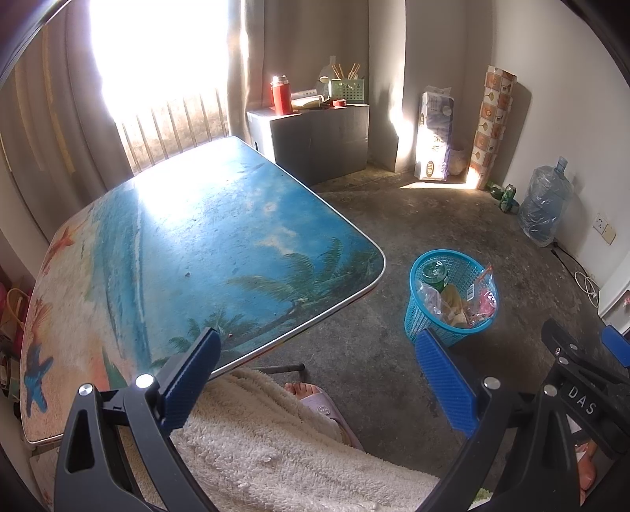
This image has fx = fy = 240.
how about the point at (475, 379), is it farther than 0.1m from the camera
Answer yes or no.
No
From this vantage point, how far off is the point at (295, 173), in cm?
Estimated at 111.7cm.
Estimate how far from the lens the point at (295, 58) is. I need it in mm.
913mm or so.
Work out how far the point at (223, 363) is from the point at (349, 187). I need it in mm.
They're about 1160mm apart.
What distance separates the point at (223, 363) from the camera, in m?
Looks like 0.176m.
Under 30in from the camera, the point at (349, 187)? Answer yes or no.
No
